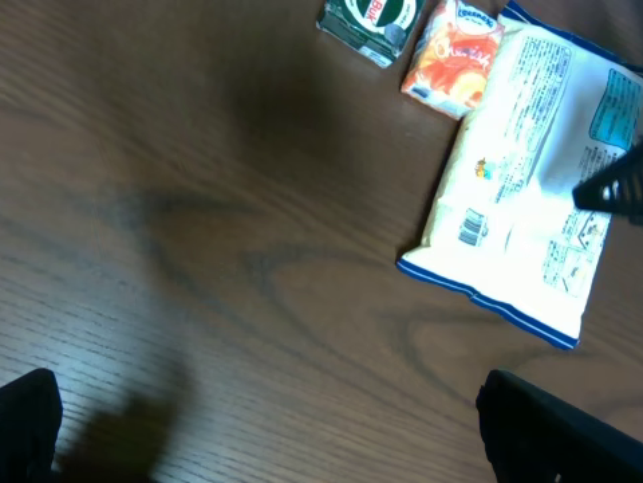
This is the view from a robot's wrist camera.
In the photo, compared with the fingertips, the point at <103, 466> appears lower.
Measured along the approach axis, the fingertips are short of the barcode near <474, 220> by 0.202 metres.
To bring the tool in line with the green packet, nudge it right.
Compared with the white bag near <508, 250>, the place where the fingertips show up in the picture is lower.
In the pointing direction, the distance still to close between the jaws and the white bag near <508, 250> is 0.191 metres.
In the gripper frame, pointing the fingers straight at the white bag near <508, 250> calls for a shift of 0.165 metres to the right and 0.062 metres down.
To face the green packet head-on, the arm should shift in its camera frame up.
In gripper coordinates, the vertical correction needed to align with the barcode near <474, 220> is 0.045 metres down.
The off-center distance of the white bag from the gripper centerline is 0.165 metres to the right.
